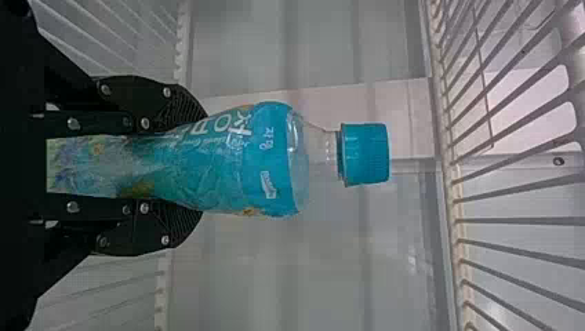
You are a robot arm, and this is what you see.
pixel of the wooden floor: no wooden floor in this image
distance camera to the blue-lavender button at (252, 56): can't see any blue-lavender button
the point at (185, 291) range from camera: 322 millimetres
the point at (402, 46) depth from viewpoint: 323 millimetres
